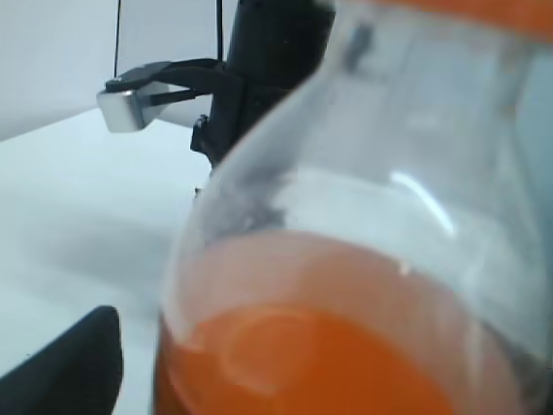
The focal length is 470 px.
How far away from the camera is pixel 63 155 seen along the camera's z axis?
0.49 meters

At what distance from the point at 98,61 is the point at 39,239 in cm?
38.0

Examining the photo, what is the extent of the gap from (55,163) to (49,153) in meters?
0.02

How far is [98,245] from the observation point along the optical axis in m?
0.39

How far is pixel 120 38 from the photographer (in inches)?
27.23

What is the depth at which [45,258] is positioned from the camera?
35.8 cm

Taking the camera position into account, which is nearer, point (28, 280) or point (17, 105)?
point (28, 280)

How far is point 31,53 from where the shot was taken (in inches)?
22.34

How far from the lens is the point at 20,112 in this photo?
569 millimetres

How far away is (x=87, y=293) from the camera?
1.107 ft

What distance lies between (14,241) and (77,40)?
36.6 cm

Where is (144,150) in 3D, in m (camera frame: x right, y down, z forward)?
(-0.153, -0.066, 0.549)

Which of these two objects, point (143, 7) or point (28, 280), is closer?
point (28, 280)

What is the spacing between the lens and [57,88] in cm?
61.0

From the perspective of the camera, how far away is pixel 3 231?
14.60 inches

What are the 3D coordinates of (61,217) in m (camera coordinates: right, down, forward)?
(-0.183, 0.008, 0.406)

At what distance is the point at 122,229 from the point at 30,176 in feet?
0.37

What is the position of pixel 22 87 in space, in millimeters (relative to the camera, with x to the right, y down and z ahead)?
(-301, -142, 564)

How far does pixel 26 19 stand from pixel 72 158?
20.0cm

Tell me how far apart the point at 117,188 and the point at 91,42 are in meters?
0.29
